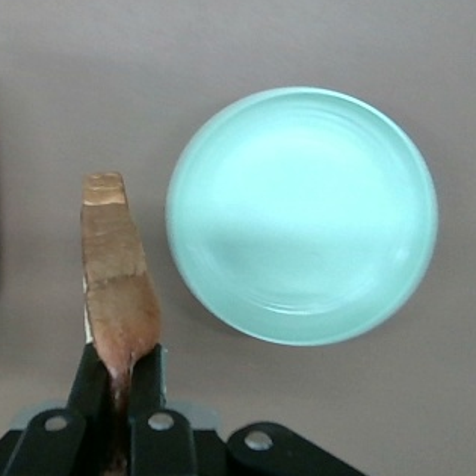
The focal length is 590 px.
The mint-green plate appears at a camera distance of 18.2 in.
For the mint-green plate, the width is 8.0 in.
